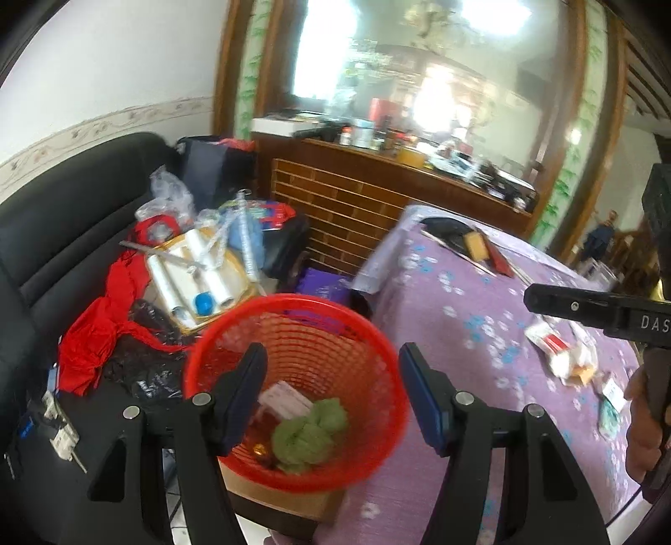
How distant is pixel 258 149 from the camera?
3.274 ft

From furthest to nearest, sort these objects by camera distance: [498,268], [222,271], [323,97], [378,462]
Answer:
[323,97] → [222,271] → [498,268] → [378,462]

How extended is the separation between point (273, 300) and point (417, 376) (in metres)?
0.21

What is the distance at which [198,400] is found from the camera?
7.0 cm

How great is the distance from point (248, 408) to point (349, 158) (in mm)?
932

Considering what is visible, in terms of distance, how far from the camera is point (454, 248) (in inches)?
20.55

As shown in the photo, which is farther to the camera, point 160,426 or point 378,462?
point 378,462

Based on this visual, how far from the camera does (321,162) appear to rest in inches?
36.26

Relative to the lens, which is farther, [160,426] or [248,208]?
[248,208]

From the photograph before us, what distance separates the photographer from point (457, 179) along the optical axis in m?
0.82

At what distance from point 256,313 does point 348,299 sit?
804 millimetres

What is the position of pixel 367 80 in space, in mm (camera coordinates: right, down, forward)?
(141, -843, 844)

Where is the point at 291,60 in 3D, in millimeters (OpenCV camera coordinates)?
(-199, -1020, 859)

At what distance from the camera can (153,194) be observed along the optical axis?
744mm

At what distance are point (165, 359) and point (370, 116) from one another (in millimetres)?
1117

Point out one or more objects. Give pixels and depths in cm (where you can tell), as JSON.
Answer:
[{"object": "red mesh basket", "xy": [369, 335]}, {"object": "green cloth", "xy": [308, 433], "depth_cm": 25.7}, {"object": "pale packet", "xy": [285, 398], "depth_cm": 33.3}]

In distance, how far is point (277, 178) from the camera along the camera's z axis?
3.421 ft

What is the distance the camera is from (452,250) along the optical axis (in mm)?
531
